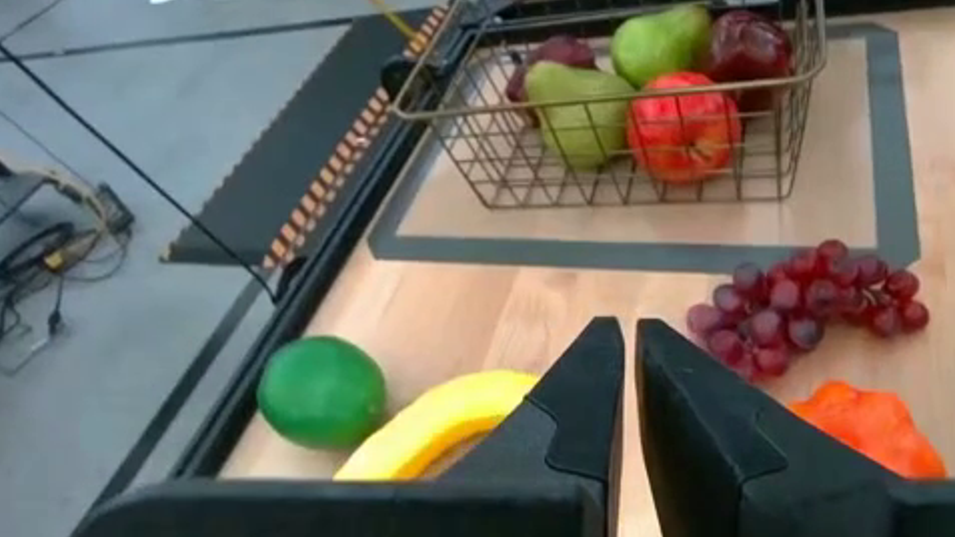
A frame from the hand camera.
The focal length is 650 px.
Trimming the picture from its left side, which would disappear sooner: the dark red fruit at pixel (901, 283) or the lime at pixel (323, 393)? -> the lime
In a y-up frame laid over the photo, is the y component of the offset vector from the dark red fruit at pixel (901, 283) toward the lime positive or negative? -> negative
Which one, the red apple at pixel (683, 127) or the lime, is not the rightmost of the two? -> the lime
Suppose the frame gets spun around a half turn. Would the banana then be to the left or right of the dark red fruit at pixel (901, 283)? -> right
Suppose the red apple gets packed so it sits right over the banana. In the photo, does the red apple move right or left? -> left
